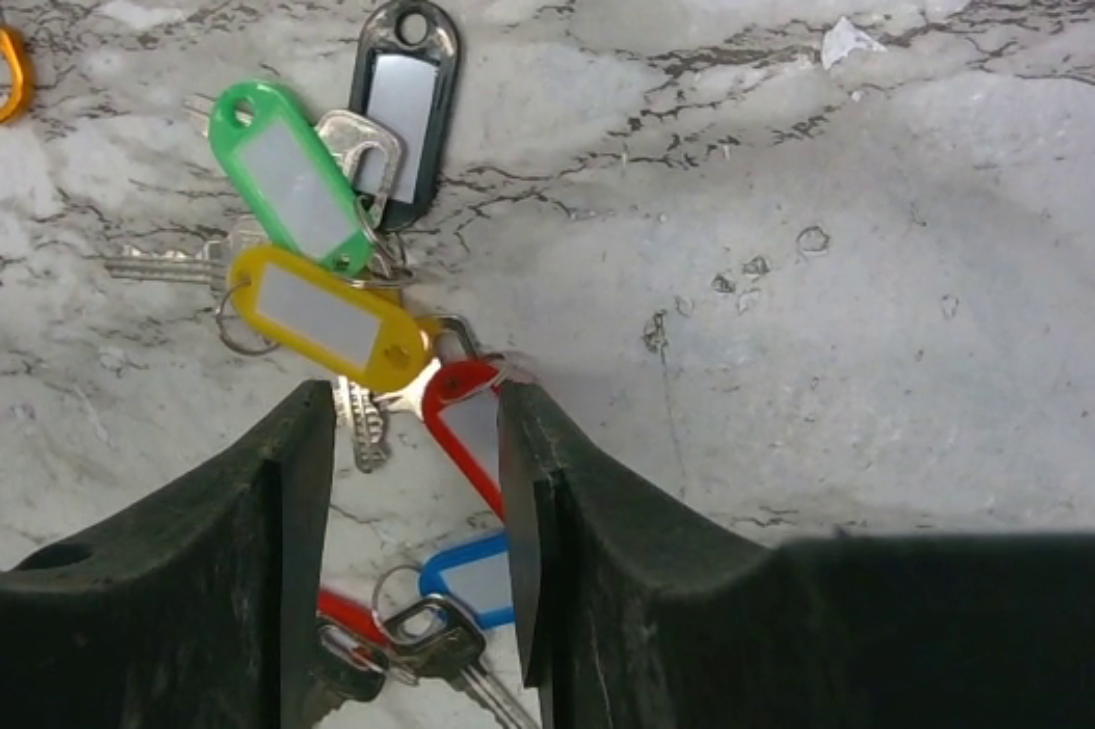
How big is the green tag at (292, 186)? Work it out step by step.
Real size ~ 4.7 cm
Opposite edges: (232, 88), (346, 274)
Apparent size = sqrt((346 - 232)**2 + (274 - 88)**2) = 218 px
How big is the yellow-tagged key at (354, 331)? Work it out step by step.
Real size ~ 4.9 cm
Opposite edges: (232, 270), (425, 367)
Apparent size = sqrt((425 - 232)**2 + (367 - 270)**2) = 216 px
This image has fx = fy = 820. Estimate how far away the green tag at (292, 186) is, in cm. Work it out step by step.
Depth = focal length * real size / apparent size = 820 * 4.7 / 218 = 17.7 cm
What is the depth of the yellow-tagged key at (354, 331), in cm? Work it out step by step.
Depth = focal length * real size / apparent size = 820 * 4.9 / 216 = 18.6 cm
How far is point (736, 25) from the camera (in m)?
0.155
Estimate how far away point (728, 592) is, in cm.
4.2
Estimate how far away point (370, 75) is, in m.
0.172
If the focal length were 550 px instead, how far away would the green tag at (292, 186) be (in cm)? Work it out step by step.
Depth = focal length * real size / apparent size = 550 * 4.7 / 218 = 11.9 cm
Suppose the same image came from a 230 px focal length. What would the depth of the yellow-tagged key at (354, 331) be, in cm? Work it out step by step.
Depth = focal length * real size / apparent size = 230 * 4.9 / 216 = 5.2 cm
